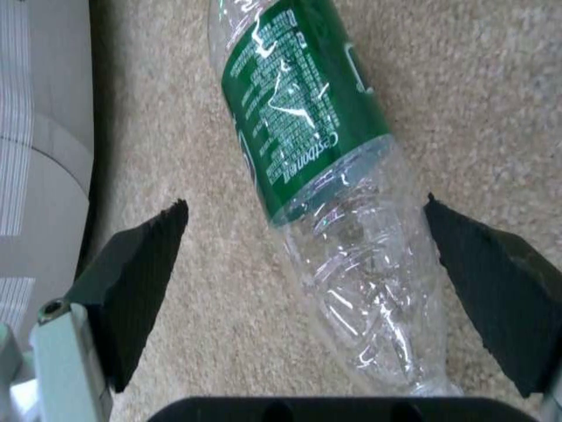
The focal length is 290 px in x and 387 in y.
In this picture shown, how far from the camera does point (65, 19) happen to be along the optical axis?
0.241 meters

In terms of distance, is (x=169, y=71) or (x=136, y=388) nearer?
(x=169, y=71)

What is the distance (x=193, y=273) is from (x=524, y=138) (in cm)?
22.8

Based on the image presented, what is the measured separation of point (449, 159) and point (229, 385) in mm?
198

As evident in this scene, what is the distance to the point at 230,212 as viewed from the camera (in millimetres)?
221

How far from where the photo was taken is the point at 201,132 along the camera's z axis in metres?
0.233

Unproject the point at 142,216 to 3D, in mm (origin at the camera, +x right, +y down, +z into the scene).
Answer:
(-134, 3, 275)

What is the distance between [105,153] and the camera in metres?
0.302

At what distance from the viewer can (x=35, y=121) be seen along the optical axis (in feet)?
0.727

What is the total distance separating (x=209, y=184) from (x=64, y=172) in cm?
13.2

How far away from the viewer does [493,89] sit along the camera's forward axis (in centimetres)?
13.2

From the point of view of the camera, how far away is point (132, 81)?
0.276 m

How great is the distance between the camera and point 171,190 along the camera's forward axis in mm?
254

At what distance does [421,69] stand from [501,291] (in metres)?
0.098

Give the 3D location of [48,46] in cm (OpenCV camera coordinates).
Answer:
(-18.7, -10.0, 22.8)

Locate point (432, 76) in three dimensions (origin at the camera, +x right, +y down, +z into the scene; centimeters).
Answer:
(7.7, -5.2, 14.5)

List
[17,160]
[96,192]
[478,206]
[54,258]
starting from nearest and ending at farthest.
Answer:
[478,206] → [17,160] → [54,258] → [96,192]

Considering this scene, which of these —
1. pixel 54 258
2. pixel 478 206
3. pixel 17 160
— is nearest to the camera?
pixel 478 206

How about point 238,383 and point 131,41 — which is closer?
point 238,383

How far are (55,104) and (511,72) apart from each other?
1.012 feet

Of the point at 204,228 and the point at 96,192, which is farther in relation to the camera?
the point at 96,192

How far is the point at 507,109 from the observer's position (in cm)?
12.9
